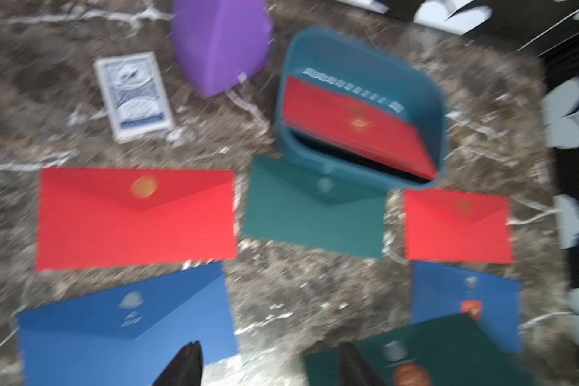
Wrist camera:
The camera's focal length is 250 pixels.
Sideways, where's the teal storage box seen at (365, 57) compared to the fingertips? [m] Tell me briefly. About 0.140 m right.
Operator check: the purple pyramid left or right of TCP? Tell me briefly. My answer: left.
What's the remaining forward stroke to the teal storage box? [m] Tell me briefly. Looks like 0.333 m.
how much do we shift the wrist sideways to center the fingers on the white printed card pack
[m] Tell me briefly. 0.157 m left, roughly.
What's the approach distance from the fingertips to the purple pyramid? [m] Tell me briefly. About 0.253 m along the axis.
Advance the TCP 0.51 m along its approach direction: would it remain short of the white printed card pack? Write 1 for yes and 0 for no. 0
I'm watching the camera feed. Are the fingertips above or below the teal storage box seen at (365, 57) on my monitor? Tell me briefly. In the photo, the fingertips are below the teal storage box seen at (365, 57).
